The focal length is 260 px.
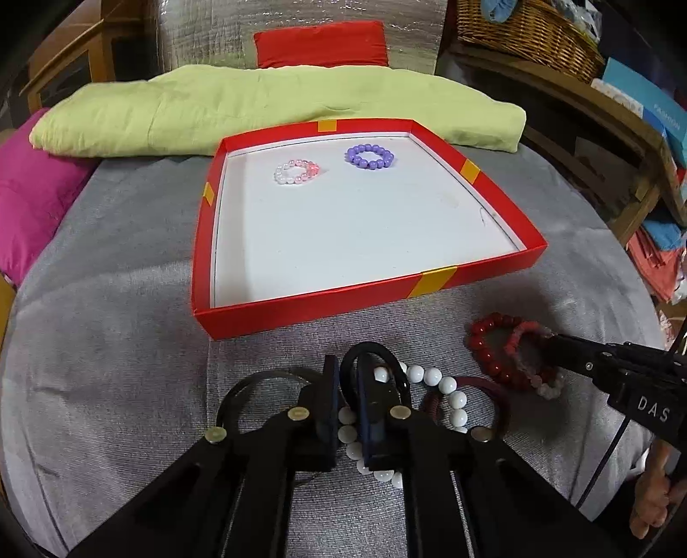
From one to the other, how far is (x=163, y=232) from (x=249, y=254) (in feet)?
0.352

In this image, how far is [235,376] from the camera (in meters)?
0.133

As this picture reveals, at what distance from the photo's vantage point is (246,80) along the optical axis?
0.282m

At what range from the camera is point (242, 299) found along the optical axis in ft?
0.519

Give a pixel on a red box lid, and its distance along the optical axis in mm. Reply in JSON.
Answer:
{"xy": [309, 307], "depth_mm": 141}

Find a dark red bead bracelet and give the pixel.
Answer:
(482, 344)

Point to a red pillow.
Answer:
[322, 43]

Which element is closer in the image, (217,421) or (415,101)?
(217,421)

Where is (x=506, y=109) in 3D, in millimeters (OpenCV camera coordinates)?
(303, -343, 325)

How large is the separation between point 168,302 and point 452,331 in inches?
7.66

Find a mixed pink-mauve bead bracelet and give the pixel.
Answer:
(515, 338)

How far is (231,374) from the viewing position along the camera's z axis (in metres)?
0.134

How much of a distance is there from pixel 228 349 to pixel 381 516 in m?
0.125

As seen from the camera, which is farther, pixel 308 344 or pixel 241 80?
pixel 241 80

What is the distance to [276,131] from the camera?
0.280 m

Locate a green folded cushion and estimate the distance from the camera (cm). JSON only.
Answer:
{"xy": [257, 107], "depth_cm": 27.4}

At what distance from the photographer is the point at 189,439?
10.9cm

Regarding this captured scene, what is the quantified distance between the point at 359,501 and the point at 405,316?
11.1 centimetres

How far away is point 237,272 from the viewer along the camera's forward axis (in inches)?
6.72

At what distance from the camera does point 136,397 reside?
0.380ft

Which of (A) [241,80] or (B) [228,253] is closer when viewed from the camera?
(B) [228,253]

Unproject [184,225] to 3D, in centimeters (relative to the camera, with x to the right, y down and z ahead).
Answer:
(-14.7, -6.4, 20.7)

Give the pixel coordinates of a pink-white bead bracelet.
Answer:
(296, 171)
